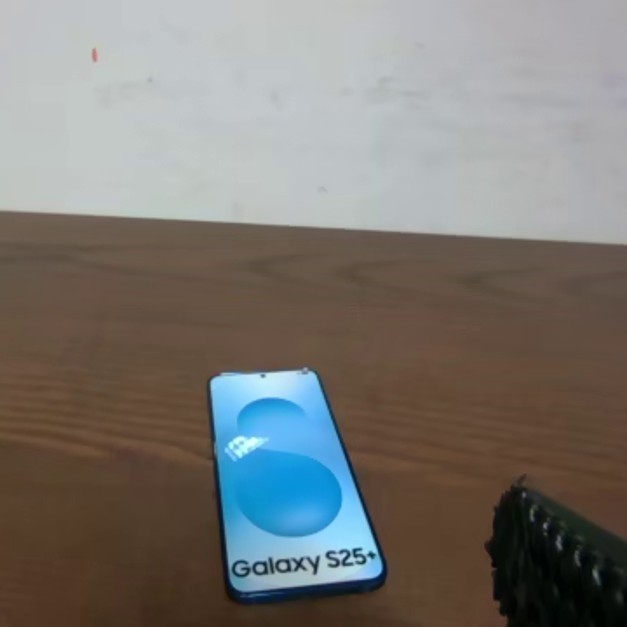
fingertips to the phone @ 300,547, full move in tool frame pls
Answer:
right 31 millimeters, then down 148 millimeters, then forward 123 millimeters
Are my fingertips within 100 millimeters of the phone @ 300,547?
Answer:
no
